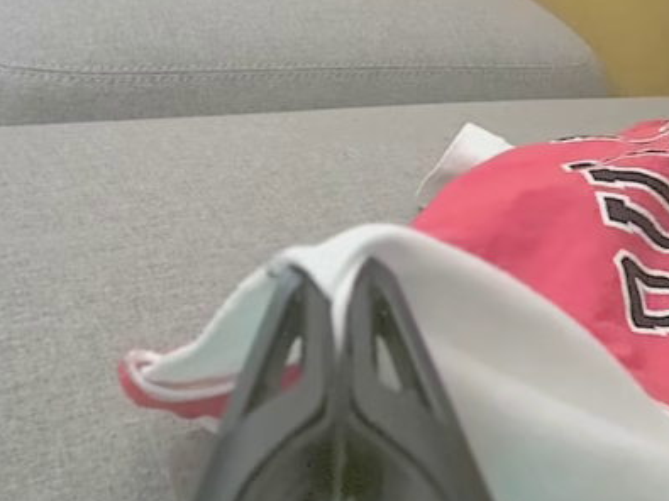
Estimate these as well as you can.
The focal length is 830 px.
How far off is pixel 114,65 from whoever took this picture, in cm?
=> The depth is 54.3cm.
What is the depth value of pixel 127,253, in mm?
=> Roughly 286mm from the viewpoint.
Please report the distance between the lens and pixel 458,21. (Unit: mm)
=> About 676mm.
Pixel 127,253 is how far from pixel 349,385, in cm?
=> It's about 21.6cm.
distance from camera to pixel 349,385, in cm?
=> I'd estimate 8.2cm.
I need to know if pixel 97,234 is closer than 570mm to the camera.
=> Yes.
